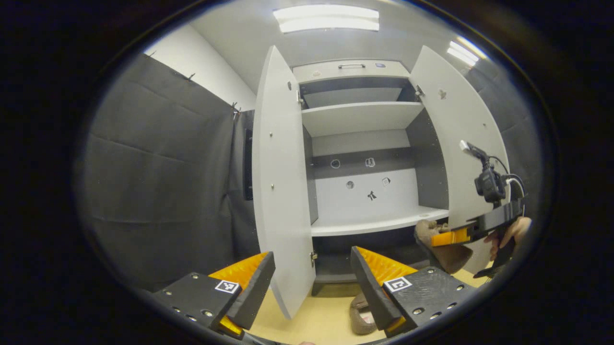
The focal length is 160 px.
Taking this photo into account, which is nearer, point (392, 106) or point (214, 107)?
point (392, 106)

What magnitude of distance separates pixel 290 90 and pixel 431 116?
0.509 meters

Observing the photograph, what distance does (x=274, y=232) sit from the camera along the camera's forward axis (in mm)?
210

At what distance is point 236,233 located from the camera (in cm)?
90.9

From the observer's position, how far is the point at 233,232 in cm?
90.5

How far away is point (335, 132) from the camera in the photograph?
0.739 metres

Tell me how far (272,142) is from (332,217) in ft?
1.948

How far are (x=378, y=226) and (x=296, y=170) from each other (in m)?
0.311

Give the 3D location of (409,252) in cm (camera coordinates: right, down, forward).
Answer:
(43.1, 37.2, 46.3)

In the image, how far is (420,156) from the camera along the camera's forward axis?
1.873 ft

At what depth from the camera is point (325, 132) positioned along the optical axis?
2.392 feet

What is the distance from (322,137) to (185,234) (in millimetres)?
947

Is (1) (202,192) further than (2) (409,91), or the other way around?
(1) (202,192)

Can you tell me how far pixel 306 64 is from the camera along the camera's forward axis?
514 millimetres

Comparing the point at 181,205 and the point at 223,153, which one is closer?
the point at 181,205

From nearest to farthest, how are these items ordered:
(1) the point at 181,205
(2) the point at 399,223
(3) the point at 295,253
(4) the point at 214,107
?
(3) the point at 295,253 → (2) the point at 399,223 → (1) the point at 181,205 → (4) the point at 214,107

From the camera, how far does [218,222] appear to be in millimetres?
804

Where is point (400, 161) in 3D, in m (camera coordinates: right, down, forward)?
(0.466, -0.076, 0.672)

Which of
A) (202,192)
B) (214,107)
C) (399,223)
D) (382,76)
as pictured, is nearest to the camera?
(399,223)

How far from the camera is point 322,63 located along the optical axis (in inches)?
19.75

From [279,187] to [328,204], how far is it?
0.520 meters

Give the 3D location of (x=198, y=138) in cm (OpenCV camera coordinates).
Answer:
(-68.4, -26.1, 75.7)

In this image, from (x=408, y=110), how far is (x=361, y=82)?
23.7cm
